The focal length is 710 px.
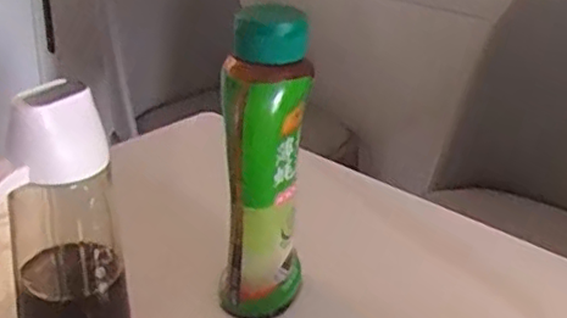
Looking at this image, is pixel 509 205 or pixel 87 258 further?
pixel 509 205

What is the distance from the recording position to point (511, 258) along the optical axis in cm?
68.0

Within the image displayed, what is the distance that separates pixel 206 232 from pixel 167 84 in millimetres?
900

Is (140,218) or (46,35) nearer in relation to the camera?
(140,218)

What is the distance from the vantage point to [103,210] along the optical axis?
48.6 centimetres

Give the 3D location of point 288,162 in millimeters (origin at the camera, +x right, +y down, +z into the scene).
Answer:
(4, 3, 538)

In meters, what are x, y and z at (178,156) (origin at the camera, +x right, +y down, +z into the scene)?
(-0.122, -0.003, 0.821)

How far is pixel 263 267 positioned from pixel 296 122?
0.118 metres

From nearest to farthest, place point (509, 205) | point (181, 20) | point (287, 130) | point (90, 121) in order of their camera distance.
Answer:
point (90, 121), point (287, 130), point (509, 205), point (181, 20)

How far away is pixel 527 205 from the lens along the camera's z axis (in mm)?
1259

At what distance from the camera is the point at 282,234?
1.854 ft

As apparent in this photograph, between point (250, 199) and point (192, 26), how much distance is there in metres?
1.263

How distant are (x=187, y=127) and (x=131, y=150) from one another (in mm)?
97

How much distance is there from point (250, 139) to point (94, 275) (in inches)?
5.67

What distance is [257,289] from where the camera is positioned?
0.559 metres

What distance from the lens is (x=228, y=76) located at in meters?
0.512

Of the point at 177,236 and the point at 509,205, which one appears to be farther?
the point at 509,205

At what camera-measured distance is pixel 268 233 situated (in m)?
0.547

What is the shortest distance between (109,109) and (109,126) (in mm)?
53

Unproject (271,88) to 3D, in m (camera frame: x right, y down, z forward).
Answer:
(-0.009, -0.051, 0.505)

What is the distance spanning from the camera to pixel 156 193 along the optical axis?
812 millimetres

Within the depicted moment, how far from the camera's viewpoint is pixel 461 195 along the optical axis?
1.229 meters

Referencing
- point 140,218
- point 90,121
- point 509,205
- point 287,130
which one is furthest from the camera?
point 509,205
